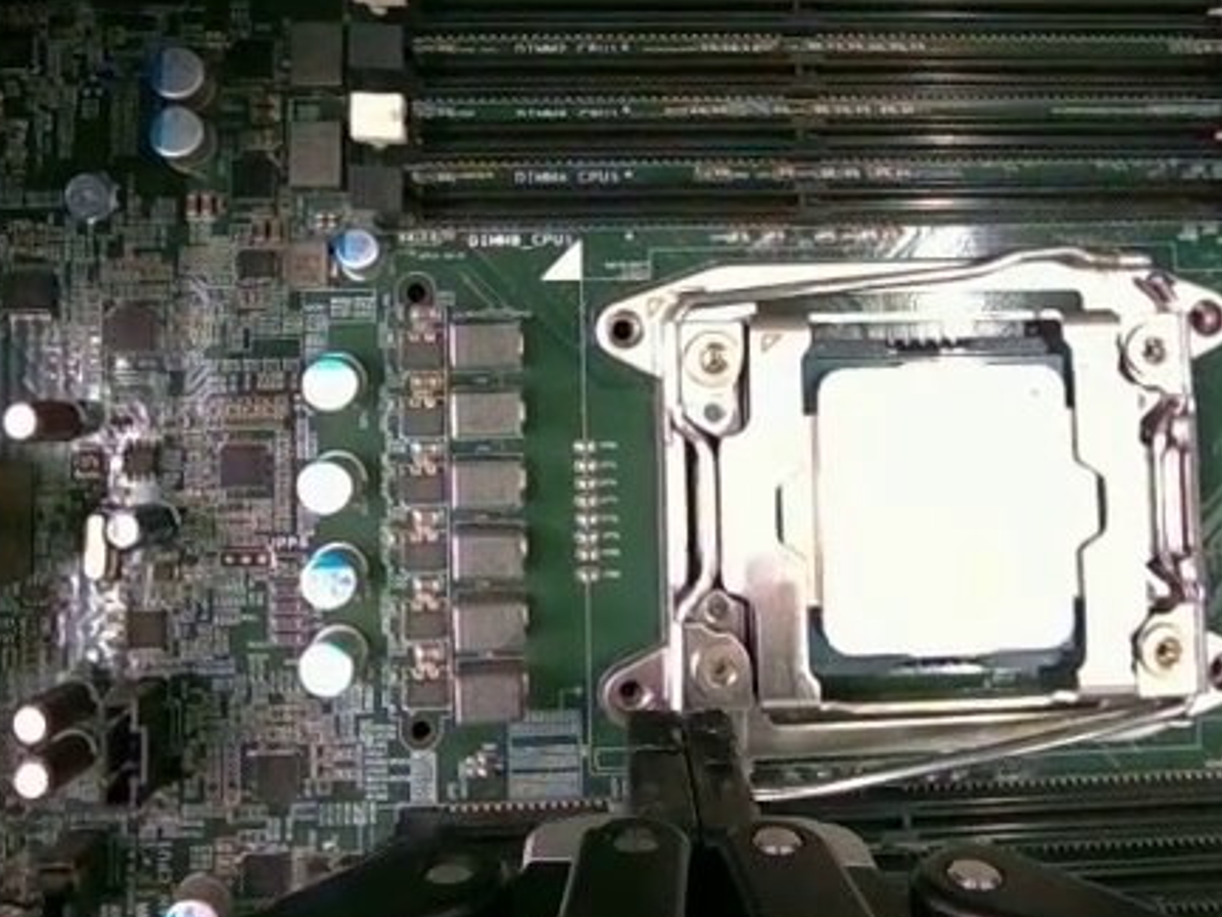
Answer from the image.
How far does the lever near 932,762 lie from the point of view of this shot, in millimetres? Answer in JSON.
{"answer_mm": 171}
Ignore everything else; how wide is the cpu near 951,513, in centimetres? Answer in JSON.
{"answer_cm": 4}
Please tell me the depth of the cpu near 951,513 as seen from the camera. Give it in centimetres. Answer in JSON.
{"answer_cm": 17}
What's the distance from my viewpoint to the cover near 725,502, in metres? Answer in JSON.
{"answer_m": 0.17}
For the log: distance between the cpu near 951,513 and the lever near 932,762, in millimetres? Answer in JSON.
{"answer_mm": 39}
